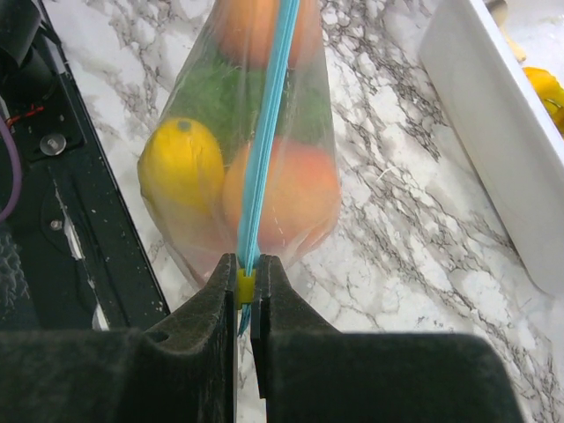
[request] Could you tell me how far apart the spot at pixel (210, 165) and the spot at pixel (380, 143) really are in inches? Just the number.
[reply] 14.1
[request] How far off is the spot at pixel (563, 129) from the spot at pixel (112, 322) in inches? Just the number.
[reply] 23.8
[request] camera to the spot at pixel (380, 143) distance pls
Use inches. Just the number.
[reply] 19.6
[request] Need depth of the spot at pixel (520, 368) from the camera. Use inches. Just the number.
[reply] 16.9
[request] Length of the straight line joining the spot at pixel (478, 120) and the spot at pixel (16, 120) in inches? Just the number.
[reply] 21.7
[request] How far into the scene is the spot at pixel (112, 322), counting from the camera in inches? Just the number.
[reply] 15.8
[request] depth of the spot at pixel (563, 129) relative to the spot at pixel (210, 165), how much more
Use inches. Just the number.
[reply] 12.7
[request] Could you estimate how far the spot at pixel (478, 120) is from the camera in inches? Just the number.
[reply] 17.7
